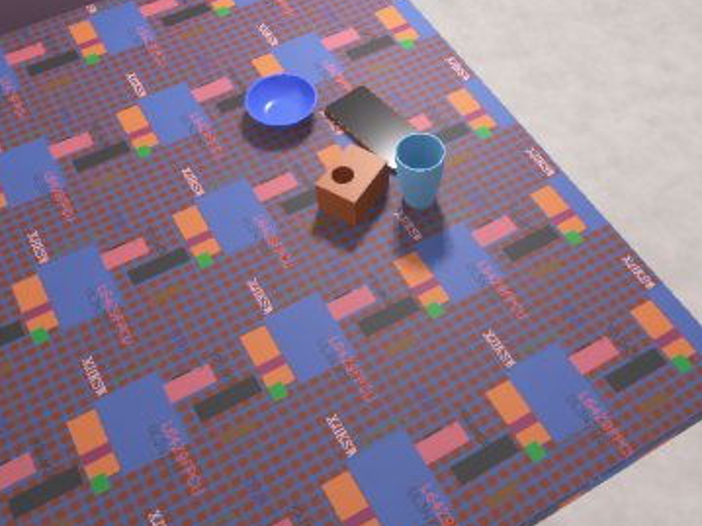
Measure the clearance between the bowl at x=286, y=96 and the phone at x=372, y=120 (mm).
17
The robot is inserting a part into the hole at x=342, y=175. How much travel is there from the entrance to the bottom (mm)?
18
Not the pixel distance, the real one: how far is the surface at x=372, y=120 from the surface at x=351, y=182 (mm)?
143
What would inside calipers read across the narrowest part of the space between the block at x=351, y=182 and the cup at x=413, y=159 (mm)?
15
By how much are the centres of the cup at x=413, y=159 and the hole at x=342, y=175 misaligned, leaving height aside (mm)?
92
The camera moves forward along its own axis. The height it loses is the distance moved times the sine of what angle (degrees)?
56
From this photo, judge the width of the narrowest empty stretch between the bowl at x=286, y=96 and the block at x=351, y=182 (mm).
84
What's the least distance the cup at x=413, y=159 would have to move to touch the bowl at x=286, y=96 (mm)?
154
